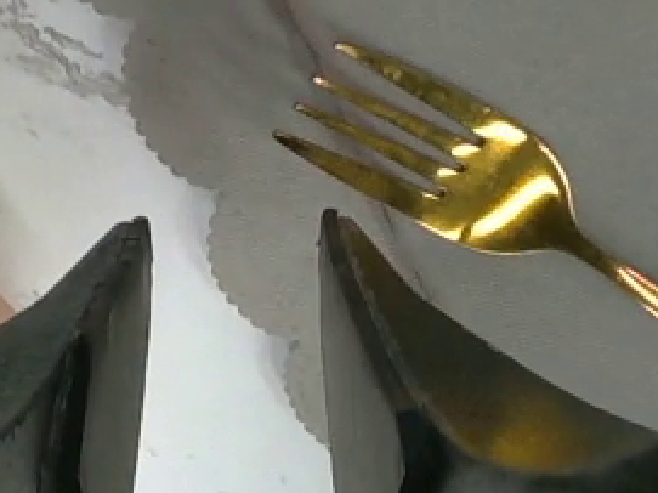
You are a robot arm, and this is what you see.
Please tell me the depth of the spot at <314, 166> as seen from the camera. Use cm. 17.3
Please tell me the depth of the spot at <151, 35> as seen from the camera. Use cm. 15.9
Please tell me the depth of the spot at <251, 217> as seen from the camera. Use cm. 18.1
Please tell me the depth of the spot at <59, 246> as seen from the camera. Use cm. 19.5
Please tell me the depth of the spot at <98, 355> as seen from the camera. Use cm. 9.3
Please tell me the depth of the spot at <253, 95> as seen from the camera. Use cm. 16.6
What distance separates the spot at <59, 409> from the camera (cm)? 7.9
